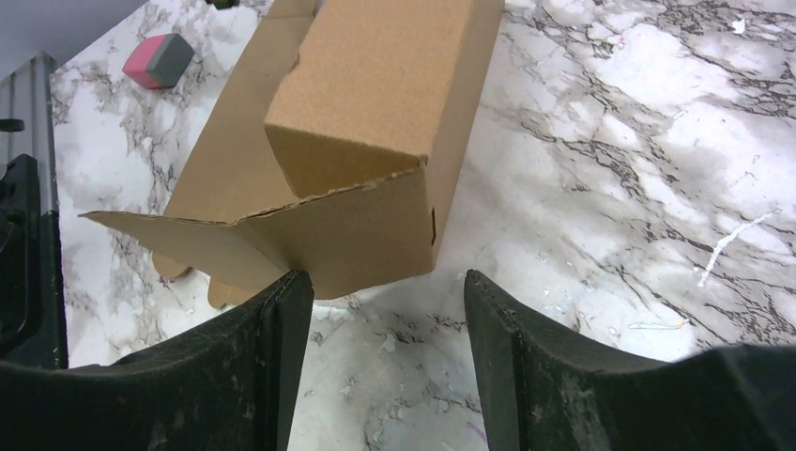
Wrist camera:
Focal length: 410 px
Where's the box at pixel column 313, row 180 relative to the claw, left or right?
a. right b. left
b. left
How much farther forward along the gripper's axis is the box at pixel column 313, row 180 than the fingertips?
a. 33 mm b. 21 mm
b. 21 mm
